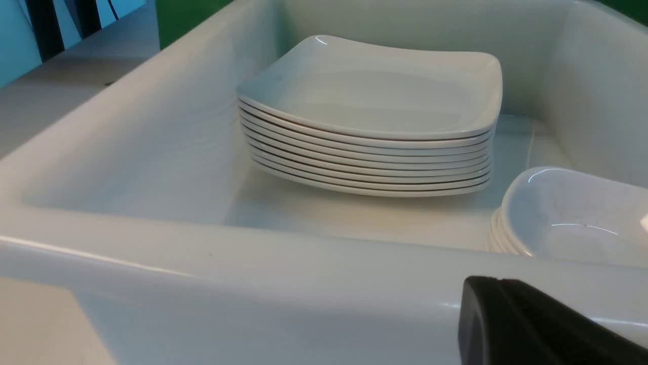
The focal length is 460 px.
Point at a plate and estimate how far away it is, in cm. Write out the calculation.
Location: (347, 86)
Edges: (256, 76), (500, 103)
Size in pixels = sqrt((500 - 256)^2 + (103 - 76)^2) = 245 px
Actual size ≈ 23.1 cm
Distance from the camera = focal length * actual size / size in pixels = 460 * 23.1 / 245 = 43.4 cm
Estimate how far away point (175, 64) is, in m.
0.324
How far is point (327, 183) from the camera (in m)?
0.407
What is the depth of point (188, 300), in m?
0.147
